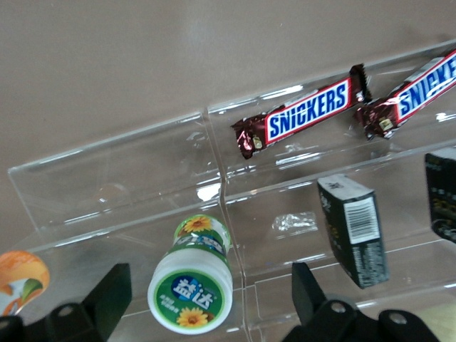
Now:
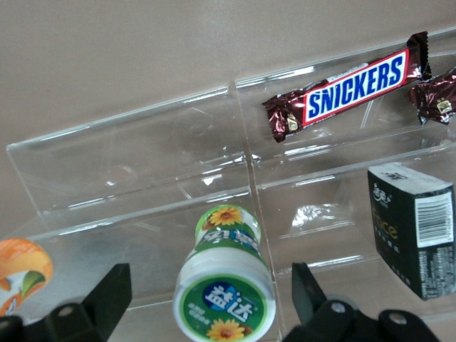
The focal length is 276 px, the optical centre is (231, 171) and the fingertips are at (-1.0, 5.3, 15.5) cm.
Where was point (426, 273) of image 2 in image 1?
[361, 265]
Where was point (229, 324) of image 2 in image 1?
[195, 312]
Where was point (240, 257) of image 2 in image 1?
[202, 256]
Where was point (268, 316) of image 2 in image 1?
[226, 304]
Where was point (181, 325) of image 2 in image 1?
[155, 314]
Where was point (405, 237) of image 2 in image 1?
[343, 236]
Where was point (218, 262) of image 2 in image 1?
[183, 260]
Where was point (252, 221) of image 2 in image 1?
[221, 228]
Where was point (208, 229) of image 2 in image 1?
[181, 235]
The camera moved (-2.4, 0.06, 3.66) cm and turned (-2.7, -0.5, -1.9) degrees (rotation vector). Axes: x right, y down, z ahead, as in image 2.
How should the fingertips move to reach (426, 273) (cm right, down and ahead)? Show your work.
In image 1: (361, 265)
Lens distortion: small
With the camera's turn undone = (361, 265) rotated by (2.7, 0.5, 1.9) degrees = (359, 255)
Parallax in x = 359 - 426 = -67 px
Pixels from centre = 359 - 231 = 128 px
Depth = (focal length × move right - pixels from centre × move ahead) / parallax = (276 × (-2.4) - 128 × 3.66) / (-67) = (-662.4 - 468.48) / (-67) = -1130.88 / (-67) = 16.9 cm
Right of the camera ≈ 12.1 cm
Down from the camera ≈ 6.3 cm
Offset = (right, down, depth) - fingertips = (12.1, 6.3, 16.9) - (-1.0, 5.3, 15.5) = (13.1, 1.0, 1.4) cm
Between the fingers? no
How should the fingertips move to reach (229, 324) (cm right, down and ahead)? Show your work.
In image 1: (195, 312)
Lens distortion: small
With the camera's turn undone = (195, 312) rotated by (2.7, 0.5, 1.9) degrees = (194, 295)
Parallax in x = 194 - 229 = -35 px
Pixels from centre = 194 - 231 = -37 px
Depth = (focal length × move right - pixels from centre × move ahead) / parallax = (276 × (-2.4) - (-37) × 3.66) / (-35) = (-662.4 - (-135.42)) / (-35) = -526.98 / (-35) = 15.1 cm
Right of the camera = (x - centre x) × depth / focal length = (229 - 231) × 15.1 / 276 = -0.1 cm
Down from the camera = (y - centre y) × depth / focal length = (324 - 171) × 15.1 / 276 = 8.4 cm
Offset = (right, down, depth) - fingertips = (-0.1, 8.4, 15.1) - (-1.0, 5.3, 15.5) = (0.9, 3.1, -0.4) cm
Between the fingers? no
